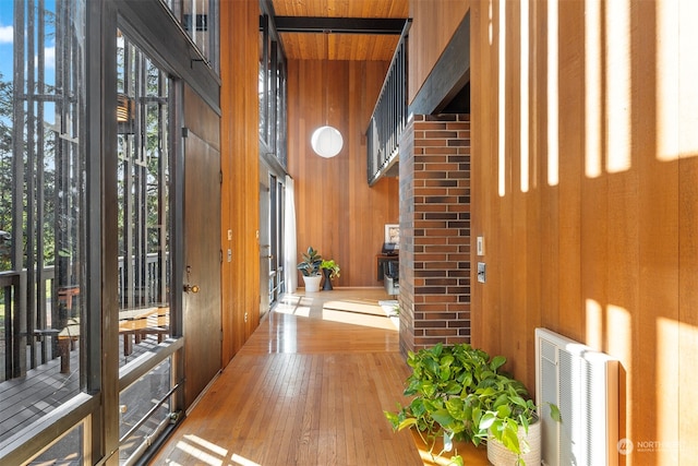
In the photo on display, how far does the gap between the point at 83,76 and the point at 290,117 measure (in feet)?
23.5

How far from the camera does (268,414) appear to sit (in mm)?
2658

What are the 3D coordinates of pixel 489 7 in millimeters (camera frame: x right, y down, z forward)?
(723, -1164, 2039)

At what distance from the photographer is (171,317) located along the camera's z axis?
8.59 ft

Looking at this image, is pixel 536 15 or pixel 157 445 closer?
pixel 536 15

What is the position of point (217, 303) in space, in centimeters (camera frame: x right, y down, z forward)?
(-112, 60, 337)

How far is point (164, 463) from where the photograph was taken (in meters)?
2.11

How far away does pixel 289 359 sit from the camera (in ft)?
12.5

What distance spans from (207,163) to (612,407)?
2.96m

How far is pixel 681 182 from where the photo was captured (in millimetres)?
958

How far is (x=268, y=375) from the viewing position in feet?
11.0

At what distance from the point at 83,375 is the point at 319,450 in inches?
49.8

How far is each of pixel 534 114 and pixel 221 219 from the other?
107 inches

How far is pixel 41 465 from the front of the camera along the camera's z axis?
4.87ft

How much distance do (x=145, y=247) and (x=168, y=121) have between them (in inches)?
33.9

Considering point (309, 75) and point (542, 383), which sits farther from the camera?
point (309, 75)

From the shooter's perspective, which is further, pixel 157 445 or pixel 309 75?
pixel 309 75

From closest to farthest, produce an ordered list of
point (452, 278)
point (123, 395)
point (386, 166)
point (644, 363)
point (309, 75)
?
1. point (644, 363)
2. point (123, 395)
3. point (452, 278)
4. point (386, 166)
5. point (309, 75)

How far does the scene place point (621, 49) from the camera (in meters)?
1.16

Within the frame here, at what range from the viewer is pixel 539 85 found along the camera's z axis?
1.60m

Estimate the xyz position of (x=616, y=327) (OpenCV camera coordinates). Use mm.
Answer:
(802, 284, 1184)

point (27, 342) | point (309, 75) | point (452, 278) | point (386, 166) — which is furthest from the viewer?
point (309, 75)

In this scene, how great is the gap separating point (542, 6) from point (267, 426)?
2.64 m
